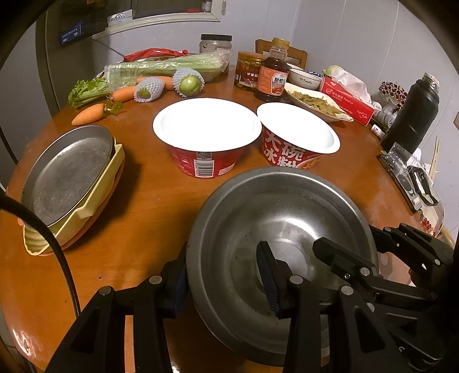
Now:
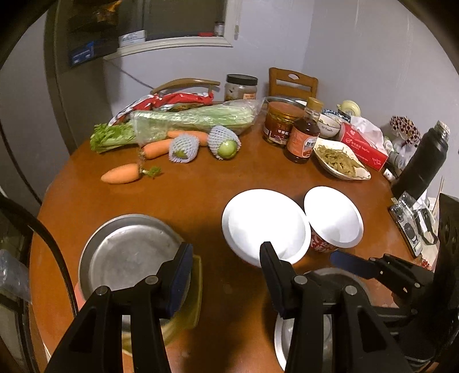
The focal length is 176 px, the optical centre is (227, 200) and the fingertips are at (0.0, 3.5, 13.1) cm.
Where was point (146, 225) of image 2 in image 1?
[92, 137]
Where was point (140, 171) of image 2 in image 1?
[104, 109]
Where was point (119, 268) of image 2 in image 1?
[59, 177]
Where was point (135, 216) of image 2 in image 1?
[84, 127]
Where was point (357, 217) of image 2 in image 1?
[331, 133]
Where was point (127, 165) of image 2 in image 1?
[94, 107]
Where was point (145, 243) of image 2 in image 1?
[87, 152]
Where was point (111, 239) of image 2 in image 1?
[60, 155]
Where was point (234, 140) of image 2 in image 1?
[196, 76]
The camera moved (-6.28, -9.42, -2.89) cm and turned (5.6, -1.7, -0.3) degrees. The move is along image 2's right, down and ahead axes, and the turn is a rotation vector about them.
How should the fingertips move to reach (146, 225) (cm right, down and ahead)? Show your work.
In image 1: (92, 137)
Lens distortion: too large to triangulate
Estimated depth: about 19.9 cm
Right of the camera: about -10.0 cm
Down from the camera: about 3.0 cm
Offset = (right, down, depth) - fingertips = (-10.0, 3.0, 19.9) - (0.0, 3.5, 13.1) = (-10.0, -0.5, 6.8) cm
Would closing now pinch that exact spot? no
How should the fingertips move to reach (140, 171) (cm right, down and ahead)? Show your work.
In image 1: (104, 109)
Lens distortion: too large to triangulate
Estimated depth: about 28.8 cm
Right of the camera: about -15.9 cm
Down from the camera: about -5.3 cm
Offset = (right, down, depth) - fingertips = (-15.9, -5.3, 28.8) - (0.0, 3.5, 13.1) = (-15.9, -8.8, 15.7) cm
Would closing now pinch that exact spot? no
